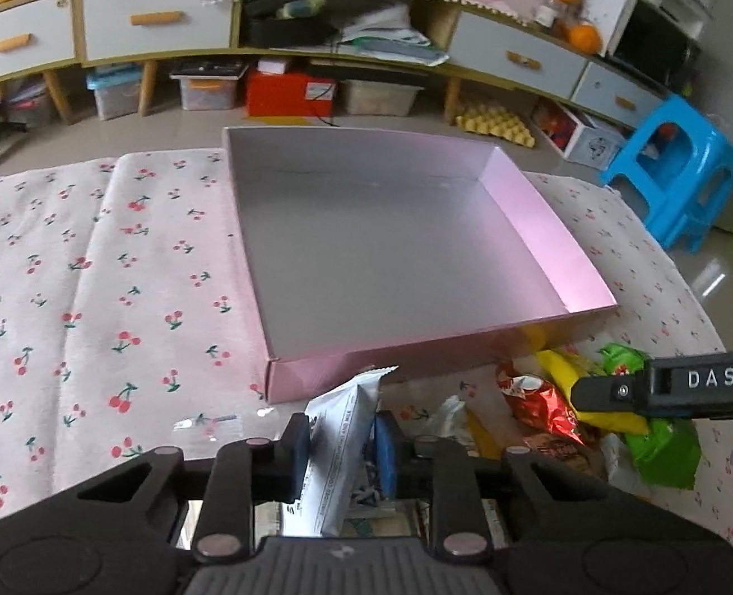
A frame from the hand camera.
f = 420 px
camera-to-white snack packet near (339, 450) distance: 13.2 centimetres
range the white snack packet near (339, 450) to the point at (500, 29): 114.7 centimetres
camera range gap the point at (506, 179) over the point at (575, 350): 7.5 centimetres
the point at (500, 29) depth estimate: 90.1 centimetres
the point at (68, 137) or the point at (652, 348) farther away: the point at (68, 137)
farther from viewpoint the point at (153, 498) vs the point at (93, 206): the point at (93, 206)
